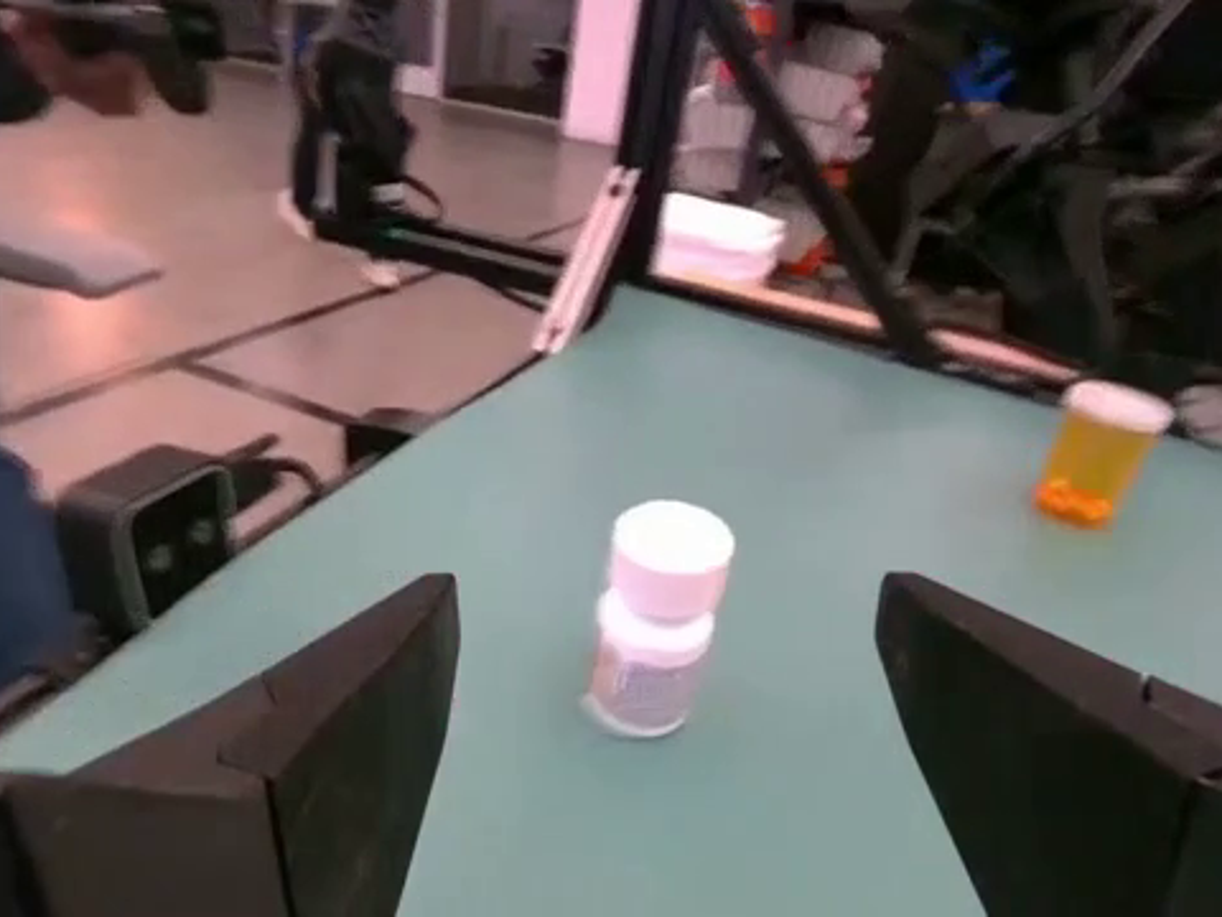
**Question:** Length of the orange bottle at x=1098, y=454? No need to be exact.
**Answer:** 75mm.

**Question:** Tell me how far it is between the Excedrin bottle at x=660, y=620 and the table at x=380, y=548. No need to be exact.
**Answer:** 130mm.

**Question:** I'd like the distance from the camera to the Excedrin bottle at x=660, y=620. No need to be exact.
**Answer:** 236mm.

**Question:** What is the depth value of the table at x=380, y=548? No need to be exact.
**Answer:** 317mm.

